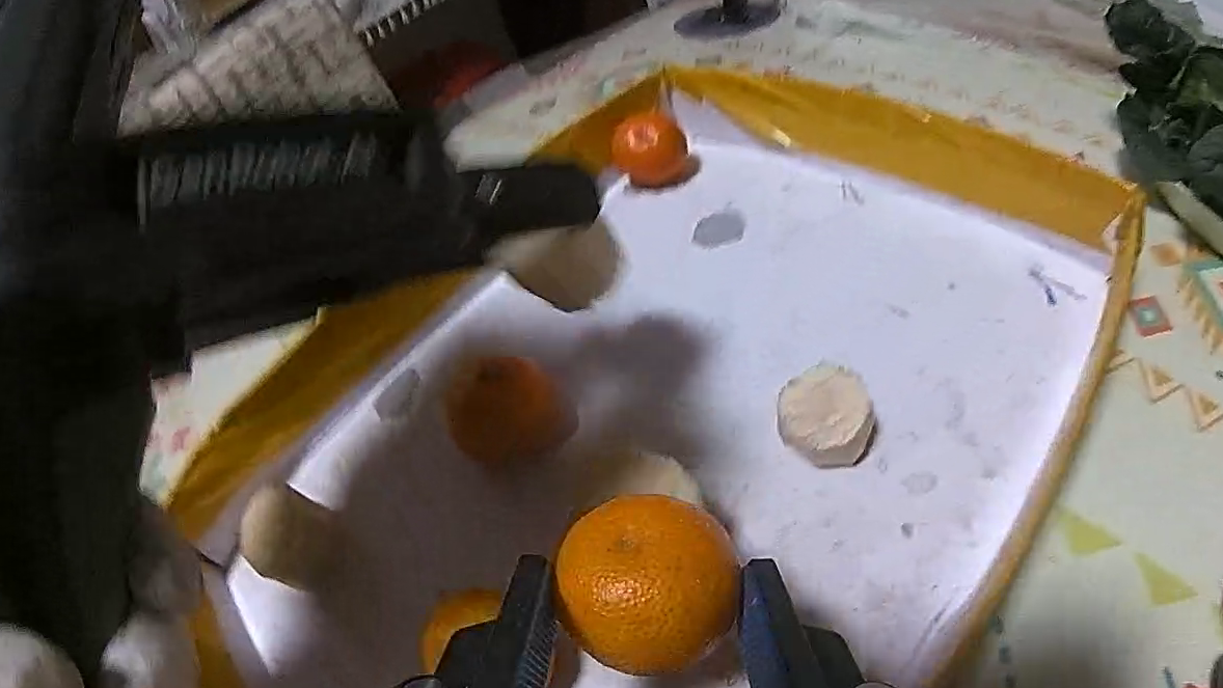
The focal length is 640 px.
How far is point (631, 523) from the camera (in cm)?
11.5
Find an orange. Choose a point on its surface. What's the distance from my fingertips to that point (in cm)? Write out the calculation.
Where the fingertips would meet: at (645, 585), depth ≈ 12.9 cm
Orange: at (647, 571), depth ≈ 10.8 cm
Ahead = object depth - fingertip depth = 10.8 - 12.9 = -2.1 cm
Right of the fingertips ≈ 0.0 cm
Down from the fingertips ≈ -0.9 cm
Straight-line distance = √(ahead² + right² + down²) = √((-2.1)² + 0.0² + (-0.9)²) = 2.3 cm
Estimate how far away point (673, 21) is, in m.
0.448
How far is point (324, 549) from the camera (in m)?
0.195
